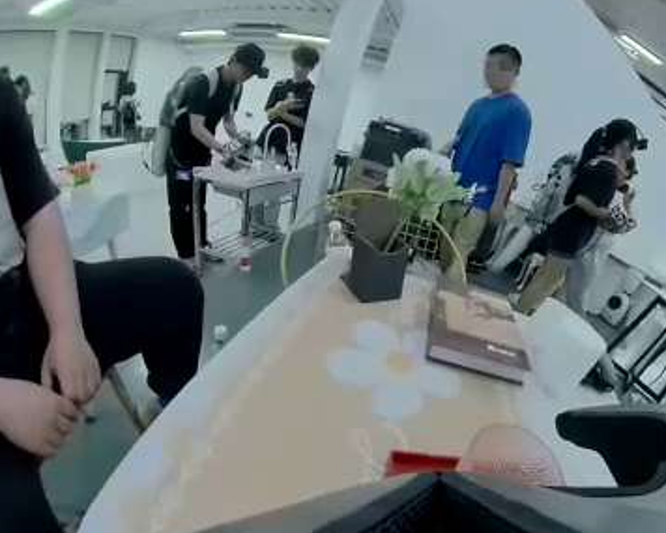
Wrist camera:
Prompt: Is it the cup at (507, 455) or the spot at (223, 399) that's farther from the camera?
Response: spot at (223, 399)

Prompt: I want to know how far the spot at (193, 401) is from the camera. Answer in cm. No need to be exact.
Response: 27

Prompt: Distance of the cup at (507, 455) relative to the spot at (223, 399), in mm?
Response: 272

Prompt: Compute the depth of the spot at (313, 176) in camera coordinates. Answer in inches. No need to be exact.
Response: 99

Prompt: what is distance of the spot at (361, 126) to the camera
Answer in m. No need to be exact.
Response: 3.02

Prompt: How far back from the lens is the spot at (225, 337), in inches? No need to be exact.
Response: 39

